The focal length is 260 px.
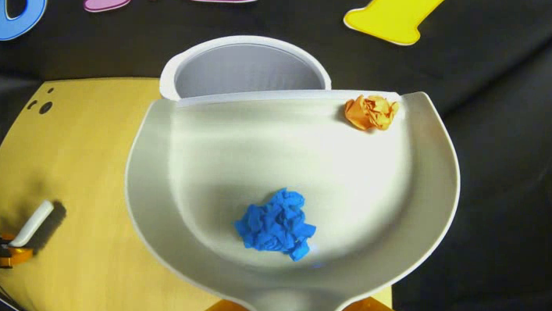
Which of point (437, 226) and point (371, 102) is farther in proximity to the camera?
point (371, 102)

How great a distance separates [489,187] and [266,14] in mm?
675

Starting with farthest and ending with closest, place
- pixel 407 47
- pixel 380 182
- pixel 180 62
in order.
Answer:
pixel 407 47
pixel 180 62
pixel 380 182

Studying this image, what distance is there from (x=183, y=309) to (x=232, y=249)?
1.137ft

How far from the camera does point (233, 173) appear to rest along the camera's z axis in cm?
17.1

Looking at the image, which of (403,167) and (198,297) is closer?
(403,167)

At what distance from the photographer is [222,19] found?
1.280ft

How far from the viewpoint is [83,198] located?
42.0 cm

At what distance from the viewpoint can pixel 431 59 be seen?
1.357 feet

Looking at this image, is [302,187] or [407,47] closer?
[302,187]

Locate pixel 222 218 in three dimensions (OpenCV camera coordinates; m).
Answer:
(-0.036, 0.047, 0.159)

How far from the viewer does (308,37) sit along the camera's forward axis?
423 mm

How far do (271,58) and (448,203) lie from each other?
0.378m

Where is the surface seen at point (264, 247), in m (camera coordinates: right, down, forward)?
(-0.008, 0.063, 0.143)

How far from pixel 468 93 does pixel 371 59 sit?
29.5 cm

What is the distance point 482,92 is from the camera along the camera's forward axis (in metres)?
0.451

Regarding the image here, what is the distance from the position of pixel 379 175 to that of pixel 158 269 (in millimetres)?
433

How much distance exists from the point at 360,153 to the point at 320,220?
59 millimetres

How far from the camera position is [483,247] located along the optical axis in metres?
0.448

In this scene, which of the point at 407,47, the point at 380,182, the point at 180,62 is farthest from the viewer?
the point at 407,47

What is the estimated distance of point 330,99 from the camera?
174 mm

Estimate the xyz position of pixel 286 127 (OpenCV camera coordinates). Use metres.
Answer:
(0.008, -0.023, 0.177)

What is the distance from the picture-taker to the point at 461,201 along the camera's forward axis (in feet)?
1.743
